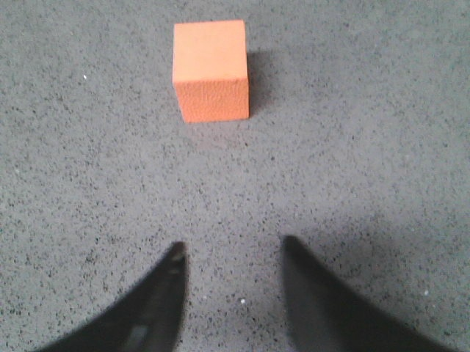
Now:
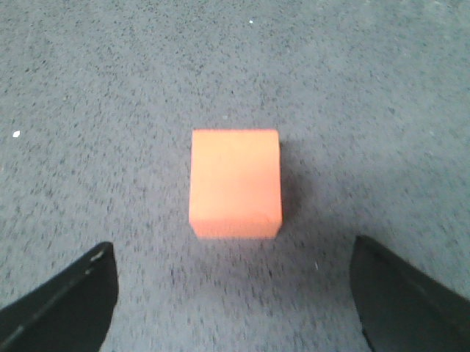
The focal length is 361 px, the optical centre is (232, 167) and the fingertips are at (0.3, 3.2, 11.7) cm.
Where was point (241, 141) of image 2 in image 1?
[214, 28]
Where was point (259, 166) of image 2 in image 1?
[228, 44]
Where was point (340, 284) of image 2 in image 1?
[305, 148]
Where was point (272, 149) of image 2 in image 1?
[239, 32]
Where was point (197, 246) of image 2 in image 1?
[185, 128]
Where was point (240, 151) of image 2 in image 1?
[213, 35]
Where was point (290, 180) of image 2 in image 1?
[262, 79]
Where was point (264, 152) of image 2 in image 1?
[233, 35]
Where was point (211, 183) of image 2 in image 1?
[190, 57]
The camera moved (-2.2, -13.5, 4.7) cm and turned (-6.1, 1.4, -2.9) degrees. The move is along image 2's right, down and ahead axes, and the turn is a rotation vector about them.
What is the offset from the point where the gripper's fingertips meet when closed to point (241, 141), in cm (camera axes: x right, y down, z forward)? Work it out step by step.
In image 1: (214, 28)
Lens distortion: small
Without the rotation = (214, 28) rotated by (6.1, -1.4, 2.9) degrees = (212, -19)
Parallax in y = -19 - 141 = -160 px
Pixels from centre = -19 - 167 = -186 px
Depth = (focal length * move down - pixels from centre * move ahead) / parallax = (361 * (-13.5) - (-186) * 4.7) / (-160) = (-4873.5 - (-874.2)) / (-160) = -3999.3 / (-160) = 25.0 cm
Right of the camera = (x - centre x) * depth / focal length = (241 - 232) * 25.0 / 361 = 0.6 cm
Down from the camera = (y - centre y) * depth / focal length = (141 - 167) * 25.0 / 361 = -1.8 cm
From the fingertips = (right, down, depth) - fingertips = (0.6, -1.8, 25.0) - (0.3, 3.2, 11.7) = (0.3, -5.0, 13.3) cm
Between the fingers? no
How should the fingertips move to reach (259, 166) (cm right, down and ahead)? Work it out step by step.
In image 1: (228, 44)
Lens distortion: small
Without the rotation = (228, 44) rotated by (6.1, -1.4, 2.9) degrees = (226, -1)
Parallax in y = -1 - 166 = -167 px
Pixels from centre = -1 - 167 = -168 px
Depth = (focal length * move down - pixels from centre * move ahead) / parallax = (361 * (-13.5) - (-168) * 4.7) / (-167) = (-4873.5 - (-789.6)) / (-167) = -4083.9 / (-167) = 24.5 cm
Right of the camera = (x - centre x) * depth / focal length = (259 - 232) * 24.5 / 361 = 1.8 cm
Down from the camera = (y - centre y) * depth / focal length = (166 - 167) * 24.5 / 361 = -0.1 cm
From the fingertips = (right, down, depth) - fingertips = (1.8, -0.1, 24.5) - (0.3, 3.2, 11.7) = (1.5, -3.3, 12.8) cm
Between the fingers? no
